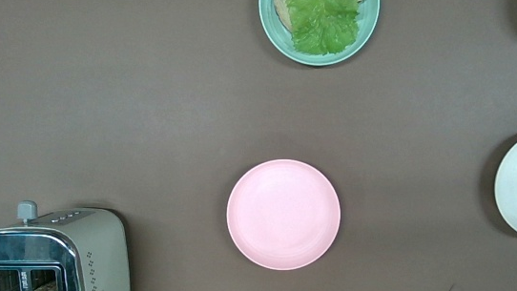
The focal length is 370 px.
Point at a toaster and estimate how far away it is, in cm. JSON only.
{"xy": [73, 248], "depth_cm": 51.1}
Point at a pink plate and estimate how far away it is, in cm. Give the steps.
Location: (283, 205)
Edges: (227, 214), (340, 214)
Size in the image = 340 - 227 = 113 px
Real size ≈ 20.0 cm
Depth = focal length * real size / size in the image = 370 * 20.0 / 113 = 65.5 cm
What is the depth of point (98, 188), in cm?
67.1
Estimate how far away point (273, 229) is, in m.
0.675
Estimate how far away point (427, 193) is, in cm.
66.9
